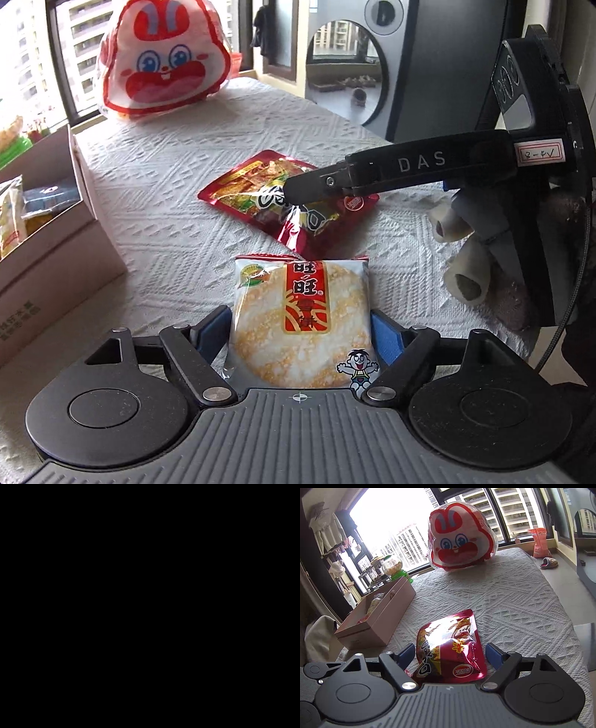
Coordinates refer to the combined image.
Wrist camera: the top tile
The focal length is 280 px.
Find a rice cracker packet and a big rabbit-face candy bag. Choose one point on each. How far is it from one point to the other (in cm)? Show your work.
Rice cracker packet: pixel (298, 320), depth: about 12.8 cm
Big rabbit-face candy bag: pixel (163, 59), depth: about 29.5 cm
Offset in the image plane: about 35.4 cm
Depth offset = 29.5 - 12.8 = 16.7 cm
Distance = sqrt(offset in the image plane^2 + depth offset^2) = sqrt(35.4^2 + 16.7^2) = 39.1 cm
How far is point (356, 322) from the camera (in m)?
0.13
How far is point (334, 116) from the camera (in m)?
0.35
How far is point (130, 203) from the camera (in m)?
0.22
